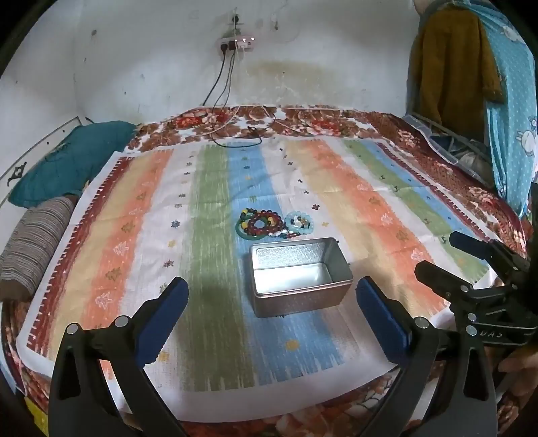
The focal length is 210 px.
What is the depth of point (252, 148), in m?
0.744
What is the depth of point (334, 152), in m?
0.767
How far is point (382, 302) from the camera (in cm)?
8.3
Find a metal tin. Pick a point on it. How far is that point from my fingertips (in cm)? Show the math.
Where the fingertips would meet: at (272, 275), depth: about 13.1 cm
Metal tin: at (299, 275), depth: about 35.3 cm
Ahead = object depth - fingertip depth = 35.3 - 13.1 = 22.2 cm
Right of the fingertips: about 4.8 cm
Down from the fingertips: about 5.9 cm
Distance = sqrt(ahead^2 + right^2 + down^2) = sqrt(22.2^2 + 4.8^2 + 5.9^2) = 23.5 cm
